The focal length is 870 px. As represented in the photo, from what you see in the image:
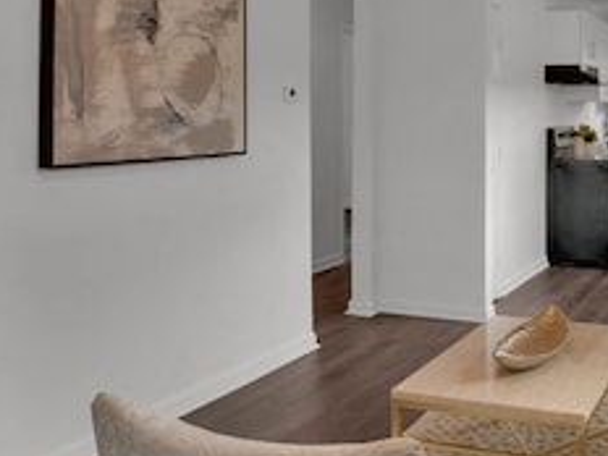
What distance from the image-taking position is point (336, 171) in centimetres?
770

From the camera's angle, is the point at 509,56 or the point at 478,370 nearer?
the point at 478,370

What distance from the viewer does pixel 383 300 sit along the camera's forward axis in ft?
19.4

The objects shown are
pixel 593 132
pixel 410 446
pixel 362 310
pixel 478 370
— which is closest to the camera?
pixel 410 446

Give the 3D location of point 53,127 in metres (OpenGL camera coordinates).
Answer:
(-0.90, 0.38, -3.29)

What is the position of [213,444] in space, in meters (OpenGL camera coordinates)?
(-0.13, -0.31, -1.36)

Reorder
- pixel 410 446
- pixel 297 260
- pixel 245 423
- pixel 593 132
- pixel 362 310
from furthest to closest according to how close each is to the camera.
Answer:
1. pixel 593 132
2. pixel 362 310
3. pixel 297 260
4. pixel 245 423
5. pixel 410 446

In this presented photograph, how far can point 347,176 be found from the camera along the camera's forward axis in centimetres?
790

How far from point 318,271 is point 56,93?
4.30m

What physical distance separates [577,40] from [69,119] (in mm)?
4870

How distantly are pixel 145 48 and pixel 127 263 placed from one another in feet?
2.92

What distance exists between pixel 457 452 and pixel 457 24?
3.07 metres

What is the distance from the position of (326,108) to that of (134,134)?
4.04 m

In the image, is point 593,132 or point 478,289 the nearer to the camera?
point 478,289

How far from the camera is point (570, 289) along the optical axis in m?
6.41

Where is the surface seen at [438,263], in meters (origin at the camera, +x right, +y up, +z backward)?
(0.89, -0.22, -5.71)

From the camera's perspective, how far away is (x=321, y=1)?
7.22m

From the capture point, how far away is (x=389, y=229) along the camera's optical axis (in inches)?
231

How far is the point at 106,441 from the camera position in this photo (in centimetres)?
149

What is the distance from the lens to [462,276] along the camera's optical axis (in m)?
5.62

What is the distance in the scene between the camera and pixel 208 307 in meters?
4.28

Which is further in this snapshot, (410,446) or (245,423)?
(245,423)

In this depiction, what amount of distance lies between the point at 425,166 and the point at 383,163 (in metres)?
0.30
